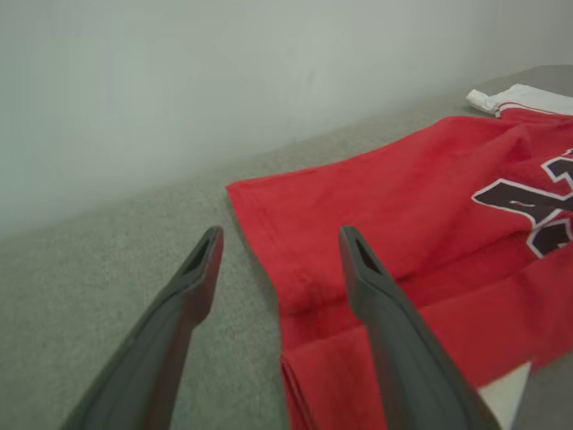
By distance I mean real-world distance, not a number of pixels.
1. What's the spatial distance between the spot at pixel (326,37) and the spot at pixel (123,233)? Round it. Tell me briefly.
34 centimetres
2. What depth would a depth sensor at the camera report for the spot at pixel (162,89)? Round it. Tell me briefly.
I'd say 31 centimetres.
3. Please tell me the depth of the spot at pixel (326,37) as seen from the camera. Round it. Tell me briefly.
37 centimetres.
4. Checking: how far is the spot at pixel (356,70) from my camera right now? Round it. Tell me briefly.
43 centimetres, roughly.
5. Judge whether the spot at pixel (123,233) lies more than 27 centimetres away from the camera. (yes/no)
No.
